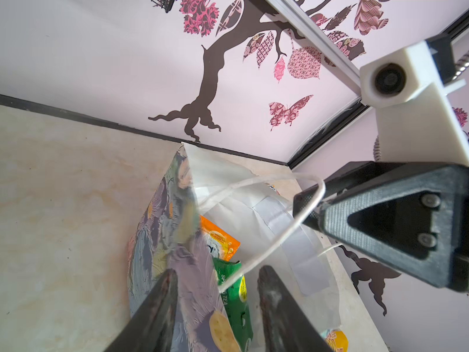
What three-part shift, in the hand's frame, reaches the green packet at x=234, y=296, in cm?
2.2 cm to the right, 13.7 cm down and 7.9 cm forward
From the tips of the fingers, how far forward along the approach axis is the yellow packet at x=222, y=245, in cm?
13.8 cm
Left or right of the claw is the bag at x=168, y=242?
left
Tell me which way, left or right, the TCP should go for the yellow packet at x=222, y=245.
right
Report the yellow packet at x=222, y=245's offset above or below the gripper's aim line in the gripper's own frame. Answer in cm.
12.5 cm down
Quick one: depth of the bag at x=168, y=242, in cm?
19.3 cm
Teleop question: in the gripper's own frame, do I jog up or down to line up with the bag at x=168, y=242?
down
